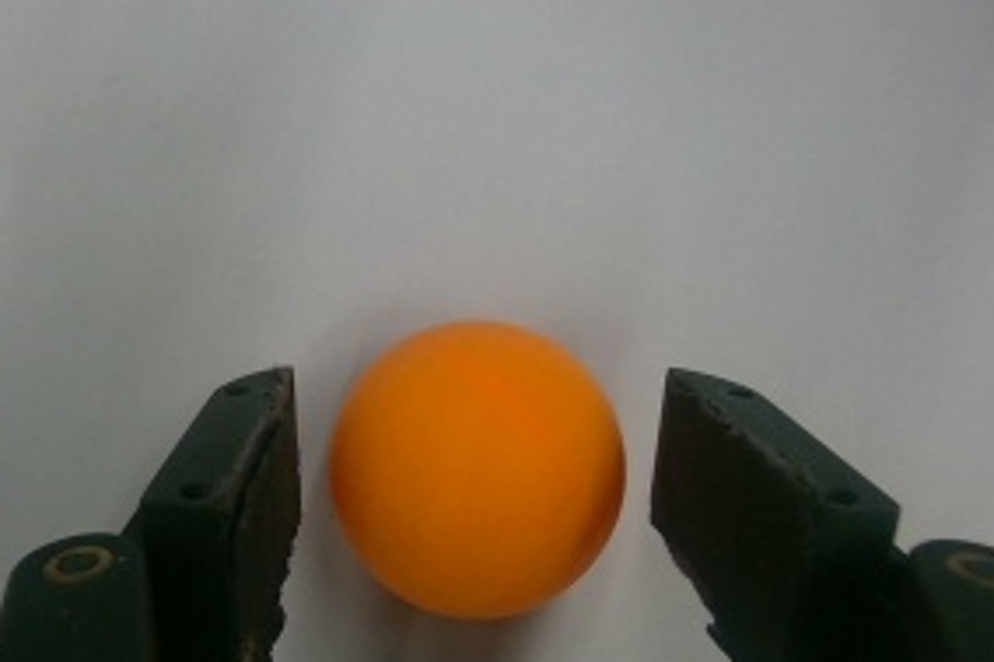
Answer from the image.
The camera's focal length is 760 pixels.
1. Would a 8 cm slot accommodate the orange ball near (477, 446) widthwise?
Yes.
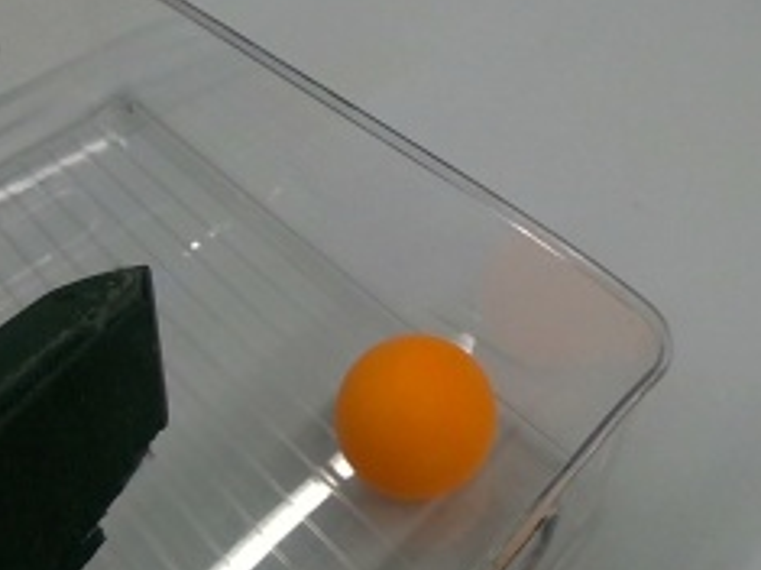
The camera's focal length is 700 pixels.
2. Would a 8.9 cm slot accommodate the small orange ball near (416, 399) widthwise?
Yes.
